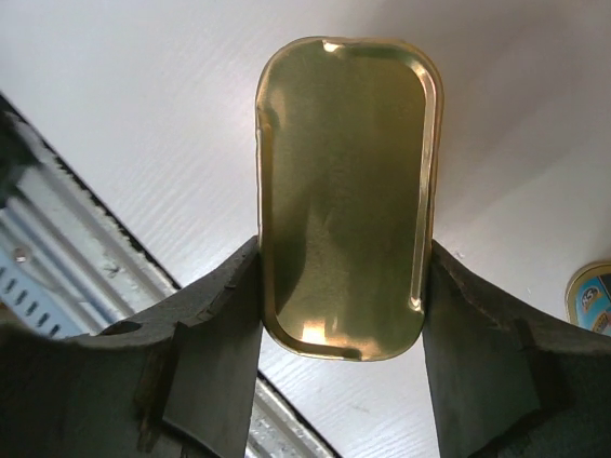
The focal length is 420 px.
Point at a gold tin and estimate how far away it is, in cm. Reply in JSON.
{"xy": [349, 107], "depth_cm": 11.2}
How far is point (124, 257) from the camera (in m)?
0.256
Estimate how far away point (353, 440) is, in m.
0.249
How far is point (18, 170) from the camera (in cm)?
25.5
